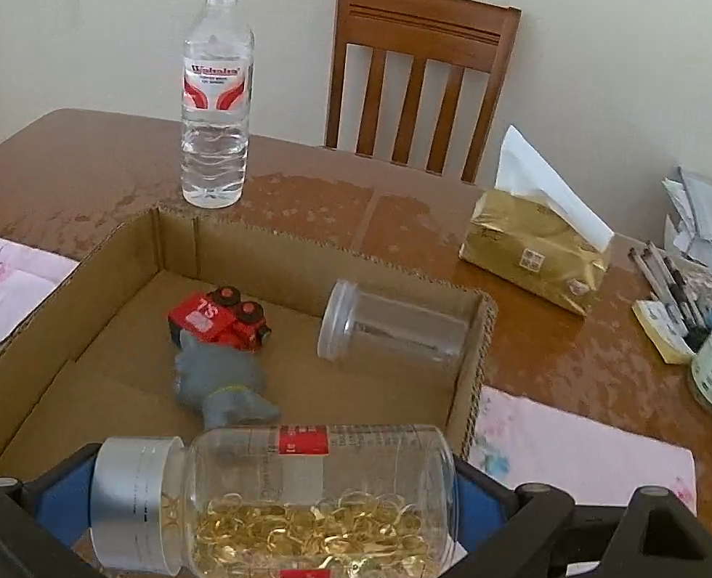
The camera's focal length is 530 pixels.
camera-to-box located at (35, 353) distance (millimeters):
279
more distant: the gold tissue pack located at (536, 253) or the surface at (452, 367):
gold tissue pack located at (536, 253)
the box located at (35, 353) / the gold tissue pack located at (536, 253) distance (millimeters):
394
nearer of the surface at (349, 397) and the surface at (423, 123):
surface at (349, 397)
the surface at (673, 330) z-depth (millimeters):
463
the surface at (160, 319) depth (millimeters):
365
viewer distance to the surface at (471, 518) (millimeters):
112
